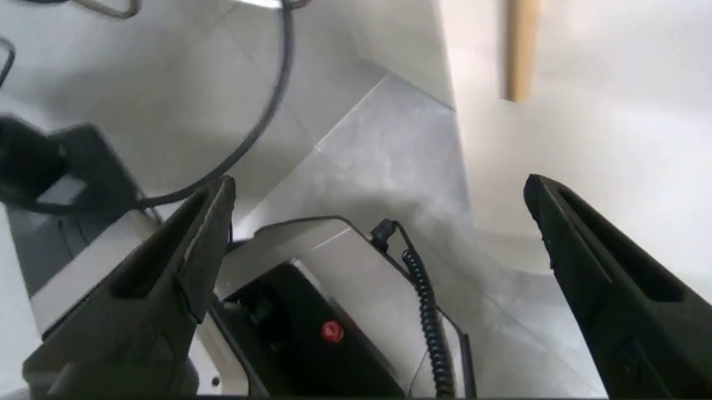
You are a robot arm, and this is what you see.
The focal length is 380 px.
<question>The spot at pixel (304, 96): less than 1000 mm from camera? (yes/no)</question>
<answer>yes</answer>
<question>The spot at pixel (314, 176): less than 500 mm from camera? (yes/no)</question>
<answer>no</answer>
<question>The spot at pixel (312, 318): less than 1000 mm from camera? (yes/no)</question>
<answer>yes</answer>
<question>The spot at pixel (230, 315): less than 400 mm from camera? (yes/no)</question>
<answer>no</answer>
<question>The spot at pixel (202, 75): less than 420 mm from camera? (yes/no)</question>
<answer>no</answer>
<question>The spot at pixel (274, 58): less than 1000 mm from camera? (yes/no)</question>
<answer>yes</answer>
